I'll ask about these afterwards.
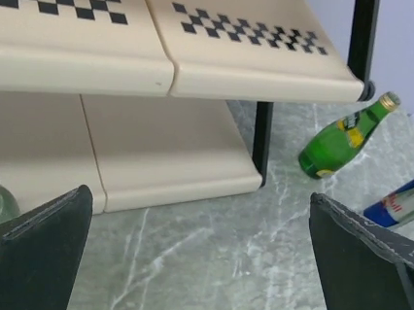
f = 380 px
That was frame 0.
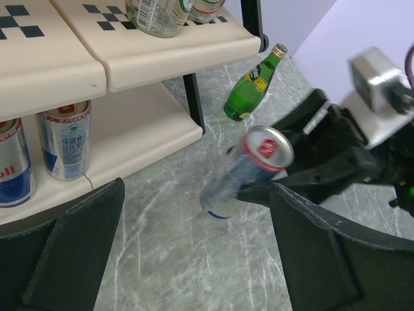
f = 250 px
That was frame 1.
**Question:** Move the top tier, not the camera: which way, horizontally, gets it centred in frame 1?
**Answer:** Right.

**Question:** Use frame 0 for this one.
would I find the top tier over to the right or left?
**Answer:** Left.

